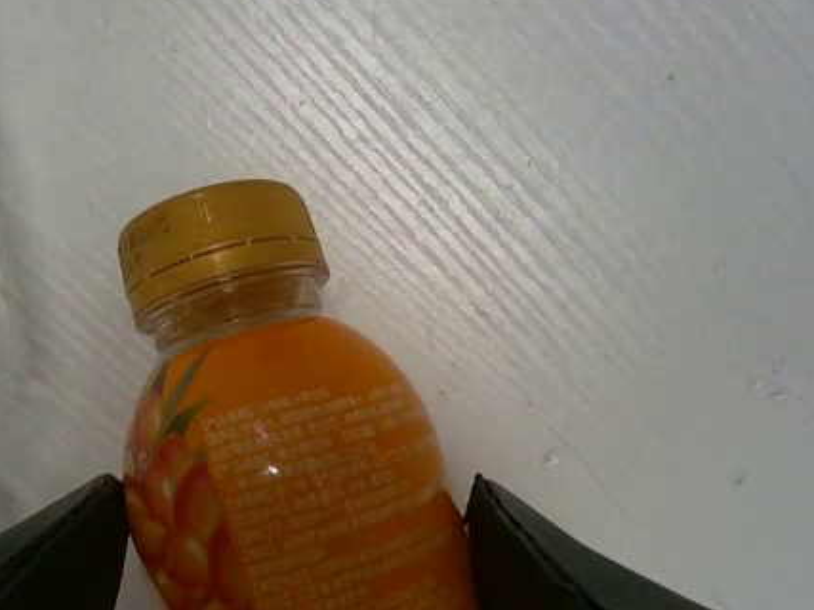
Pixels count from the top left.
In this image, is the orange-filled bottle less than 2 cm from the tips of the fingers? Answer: no
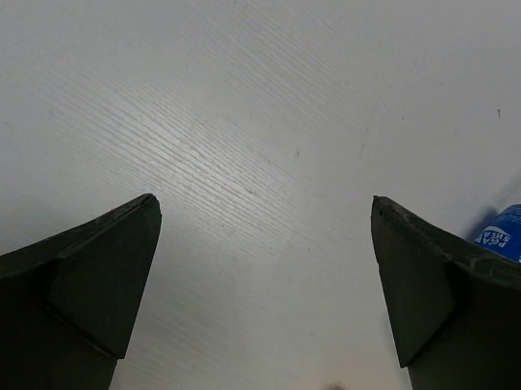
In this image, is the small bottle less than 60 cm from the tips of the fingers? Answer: yes
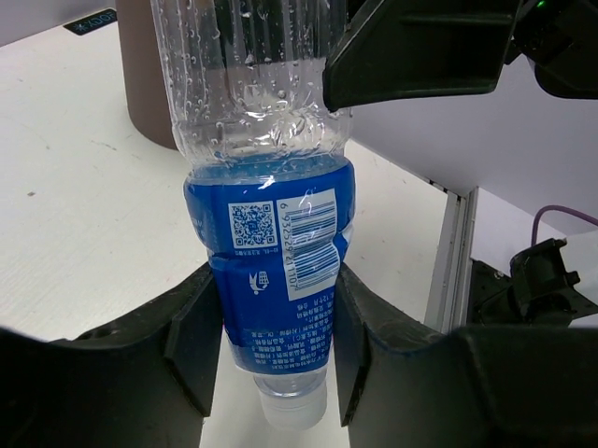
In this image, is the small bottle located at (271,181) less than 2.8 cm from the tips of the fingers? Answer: no
